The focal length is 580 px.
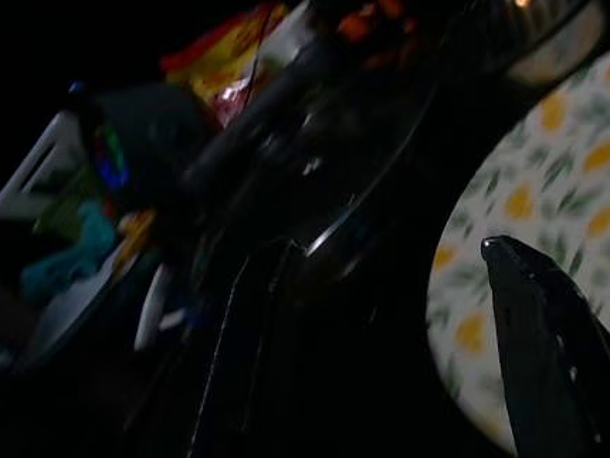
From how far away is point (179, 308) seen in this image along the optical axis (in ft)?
1.50

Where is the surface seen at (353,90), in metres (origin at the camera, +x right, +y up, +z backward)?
(0.038, 0.111, -0.451)

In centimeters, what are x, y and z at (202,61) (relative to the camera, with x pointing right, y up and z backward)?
(-11.2, 18.3, -62.7)

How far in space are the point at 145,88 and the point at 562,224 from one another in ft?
1.69

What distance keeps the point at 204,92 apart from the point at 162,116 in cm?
6.9

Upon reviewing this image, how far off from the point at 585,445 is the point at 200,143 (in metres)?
0.57

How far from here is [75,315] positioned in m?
0.74

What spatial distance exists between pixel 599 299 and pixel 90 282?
702mm

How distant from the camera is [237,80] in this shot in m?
0.62

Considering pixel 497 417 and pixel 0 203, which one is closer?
pixel 497 417

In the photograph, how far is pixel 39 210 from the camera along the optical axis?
0.86 metres

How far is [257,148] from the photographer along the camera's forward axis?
1.497 ft

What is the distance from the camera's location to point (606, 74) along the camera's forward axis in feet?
0.77

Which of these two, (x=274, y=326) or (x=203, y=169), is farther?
(x=203, y=169)

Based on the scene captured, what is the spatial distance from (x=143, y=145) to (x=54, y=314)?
1.074ft

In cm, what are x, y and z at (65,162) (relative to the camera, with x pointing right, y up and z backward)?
(-33.8, 9.6, -83.7)

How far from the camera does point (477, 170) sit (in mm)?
282

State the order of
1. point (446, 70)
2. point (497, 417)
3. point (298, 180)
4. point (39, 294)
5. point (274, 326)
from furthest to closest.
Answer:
point (39, 294), point (298, 180), point (446, 70), point (497, 417), point (274, 326)

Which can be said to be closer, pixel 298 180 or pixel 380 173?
pixel 380 173

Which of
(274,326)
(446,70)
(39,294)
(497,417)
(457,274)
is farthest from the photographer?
(39,294)

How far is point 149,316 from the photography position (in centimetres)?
46.3

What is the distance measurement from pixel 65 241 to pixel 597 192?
843mm

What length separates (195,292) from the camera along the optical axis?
1.493ft
